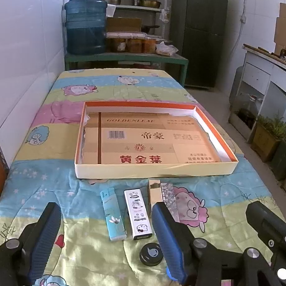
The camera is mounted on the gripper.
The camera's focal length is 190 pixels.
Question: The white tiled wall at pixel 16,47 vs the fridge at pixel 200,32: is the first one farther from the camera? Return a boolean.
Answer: False

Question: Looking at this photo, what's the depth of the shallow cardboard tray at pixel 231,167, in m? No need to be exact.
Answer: 0.34 m

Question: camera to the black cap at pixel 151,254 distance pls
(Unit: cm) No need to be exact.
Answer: 20 cm

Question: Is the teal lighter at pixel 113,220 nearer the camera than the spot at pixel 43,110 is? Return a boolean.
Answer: True

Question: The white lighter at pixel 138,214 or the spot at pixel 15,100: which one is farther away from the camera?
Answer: The spot at pixel 15,100

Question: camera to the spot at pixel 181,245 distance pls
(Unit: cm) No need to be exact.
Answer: 8 cm

